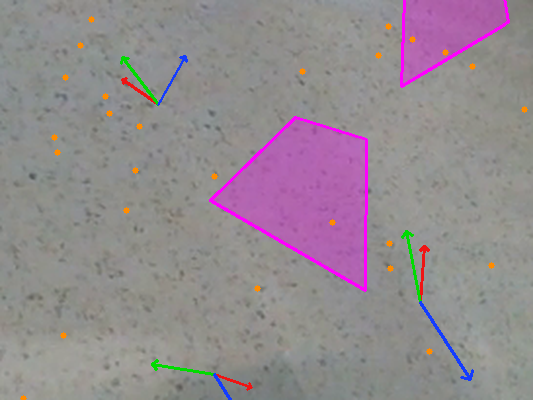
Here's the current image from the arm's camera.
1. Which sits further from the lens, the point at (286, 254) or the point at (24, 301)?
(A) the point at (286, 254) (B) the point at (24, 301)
A
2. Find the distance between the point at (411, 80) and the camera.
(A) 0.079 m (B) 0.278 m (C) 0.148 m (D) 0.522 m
D
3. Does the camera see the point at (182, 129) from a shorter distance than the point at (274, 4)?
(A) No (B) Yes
B
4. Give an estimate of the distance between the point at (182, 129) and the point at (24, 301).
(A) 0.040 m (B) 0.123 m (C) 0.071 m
B
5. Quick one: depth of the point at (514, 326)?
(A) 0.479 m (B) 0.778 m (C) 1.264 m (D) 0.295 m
A
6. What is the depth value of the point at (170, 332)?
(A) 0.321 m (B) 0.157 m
A
